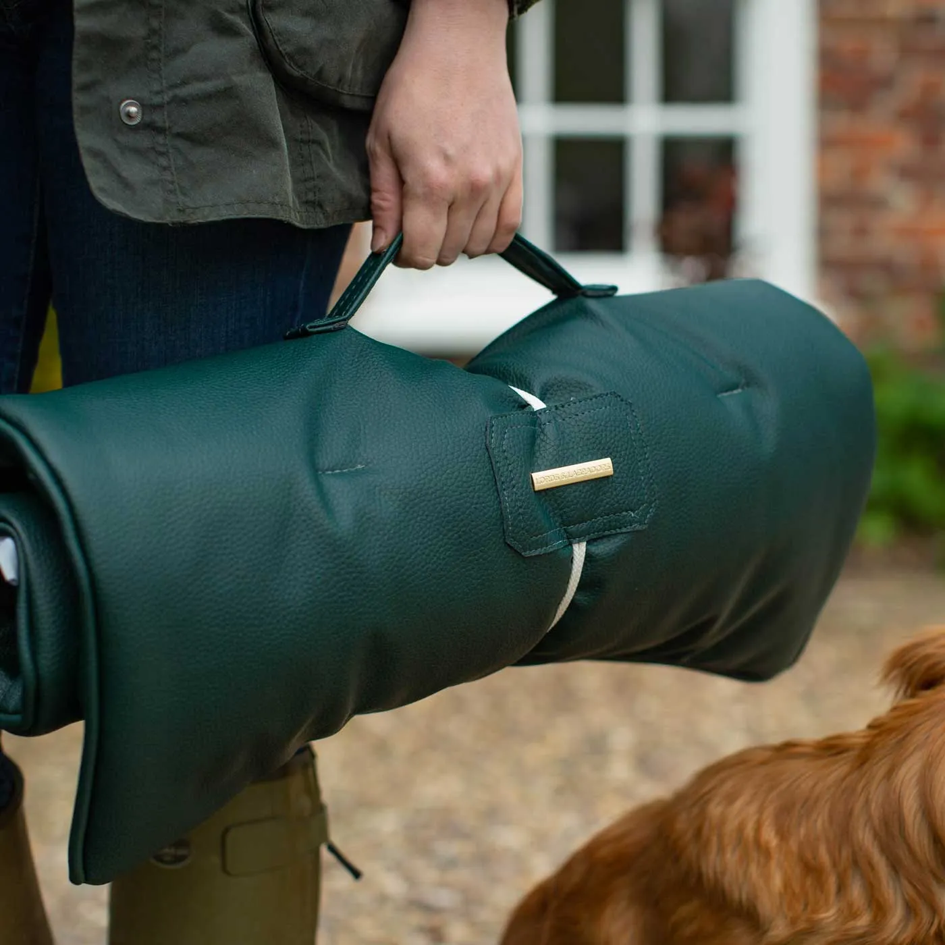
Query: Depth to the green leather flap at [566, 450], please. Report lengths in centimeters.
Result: 108.0
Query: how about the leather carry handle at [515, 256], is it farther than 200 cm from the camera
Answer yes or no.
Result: no
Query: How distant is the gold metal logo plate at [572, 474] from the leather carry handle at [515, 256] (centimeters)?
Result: 18.1
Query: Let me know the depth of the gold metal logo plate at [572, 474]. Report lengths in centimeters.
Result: 107.5
